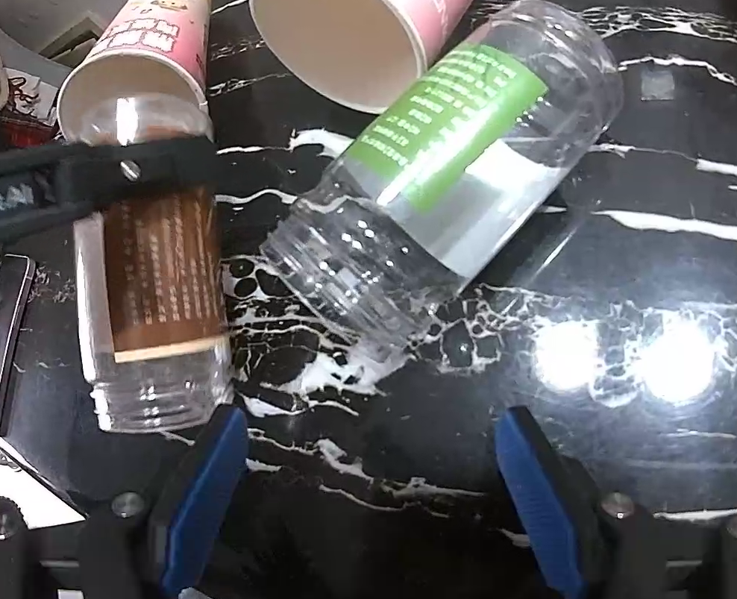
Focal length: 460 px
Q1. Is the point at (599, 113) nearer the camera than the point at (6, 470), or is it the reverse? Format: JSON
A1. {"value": "point at (599, 113)"}

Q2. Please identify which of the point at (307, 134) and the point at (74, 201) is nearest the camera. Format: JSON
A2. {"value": "point at (74, 201)"}

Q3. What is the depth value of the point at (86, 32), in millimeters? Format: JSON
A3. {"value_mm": 803}

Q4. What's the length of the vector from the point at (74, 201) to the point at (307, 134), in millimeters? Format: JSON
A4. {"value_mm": 146}

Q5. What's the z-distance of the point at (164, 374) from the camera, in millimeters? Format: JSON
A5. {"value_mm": 149}

